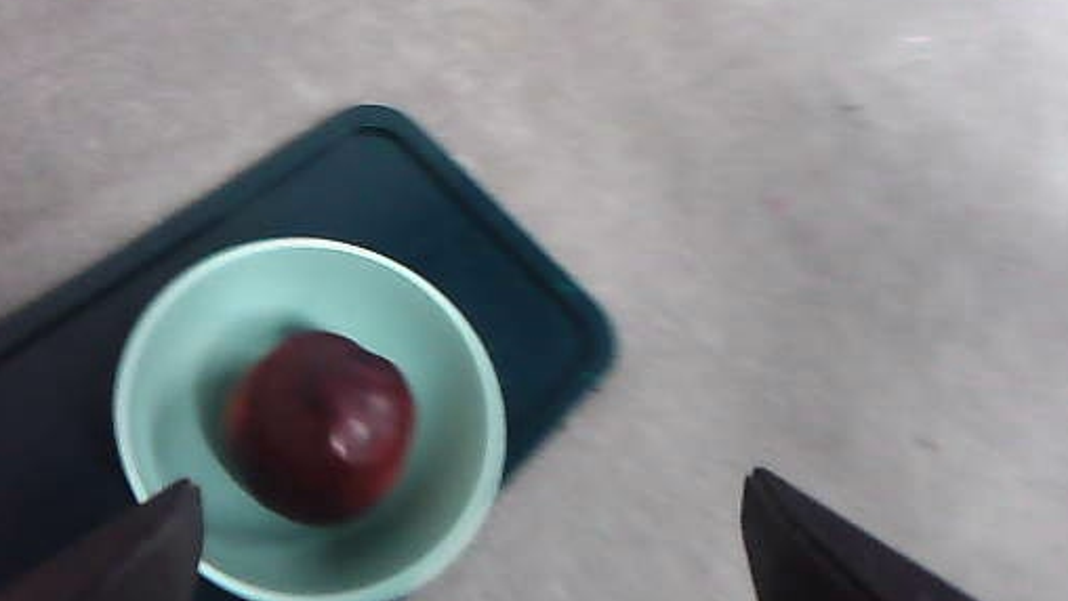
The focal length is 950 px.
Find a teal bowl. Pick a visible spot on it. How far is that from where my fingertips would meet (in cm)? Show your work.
Where the fingertips would meet: pixel (484, 501), depth ≈ 12.3 cm
Teal bowl: pixel (440, 316), depth ≈ 34.0 cm
Forward = object depth − fingertip depth = 34.0 − 12.3 = 21.7 cm
Right of the fingertips ≈ -1.4 cm
Down from the fingertips ≈ -1.4 cm
Total distance = √(forward² + right² + down²) = √(21.7² + (-1.4)² + (-1.4)²) = 21.8 cm
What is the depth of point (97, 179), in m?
0.382
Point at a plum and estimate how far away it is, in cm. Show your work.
Location: (322, 427)
Opposite edges: (254, 495), (388, 362)
Size in pixels = √((388 − 254)² + (495 − 362)²) = 189 px
Physical size ≈ 6.2 cm
Depth = focal length × physical size / size in pixels = 950 × 6.2 / 189 = 31.2 cm
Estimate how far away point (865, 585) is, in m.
0.091
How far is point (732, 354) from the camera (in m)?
0.440
